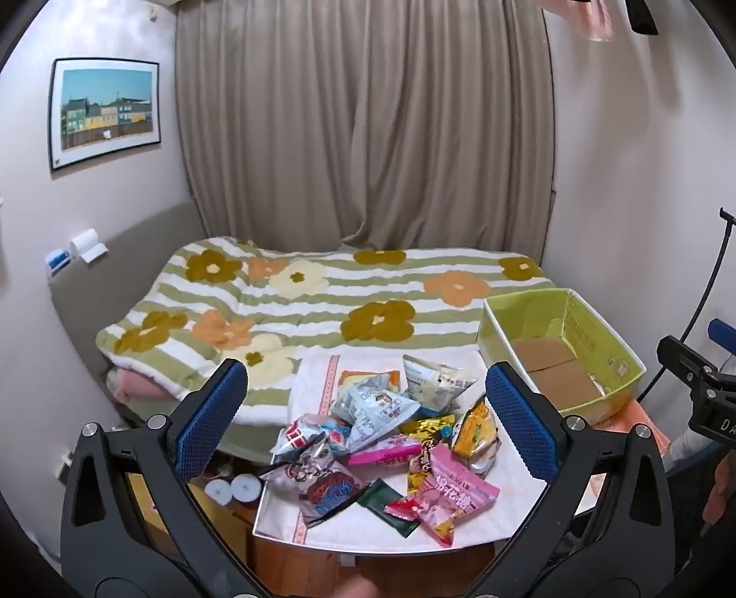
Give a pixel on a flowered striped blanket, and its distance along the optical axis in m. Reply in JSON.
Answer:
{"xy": [322, 299], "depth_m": 1.148}

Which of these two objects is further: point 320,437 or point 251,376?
point 251,376

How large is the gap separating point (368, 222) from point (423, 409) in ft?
4.12

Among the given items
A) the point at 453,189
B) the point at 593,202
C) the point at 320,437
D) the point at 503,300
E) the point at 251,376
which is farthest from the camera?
the point at 453,189

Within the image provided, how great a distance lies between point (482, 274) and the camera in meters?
1.27

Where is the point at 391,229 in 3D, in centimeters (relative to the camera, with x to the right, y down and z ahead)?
(12.8, -29.6, 156.7)

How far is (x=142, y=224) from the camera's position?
3.321 ft

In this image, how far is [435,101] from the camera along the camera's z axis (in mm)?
1272

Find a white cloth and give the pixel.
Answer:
(350, 529)

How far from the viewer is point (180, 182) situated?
1365 mm

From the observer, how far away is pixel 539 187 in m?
1.39

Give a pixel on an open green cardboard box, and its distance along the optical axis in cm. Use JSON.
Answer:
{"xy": [559, 350], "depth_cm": 54.0}

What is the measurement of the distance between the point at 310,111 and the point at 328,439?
149.7cm

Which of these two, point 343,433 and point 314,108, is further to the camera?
point 314,108

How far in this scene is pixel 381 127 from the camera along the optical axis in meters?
1.30

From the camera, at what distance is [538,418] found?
71mm

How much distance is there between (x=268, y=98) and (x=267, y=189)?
0.55m

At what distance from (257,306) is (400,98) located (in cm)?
121.9

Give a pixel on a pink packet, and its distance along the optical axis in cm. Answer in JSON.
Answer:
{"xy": [453, 504], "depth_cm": 25.2}

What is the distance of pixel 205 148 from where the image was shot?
1354mm

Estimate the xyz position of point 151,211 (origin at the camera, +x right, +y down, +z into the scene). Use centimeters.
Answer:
(-112.6, -37.0, 112.0)
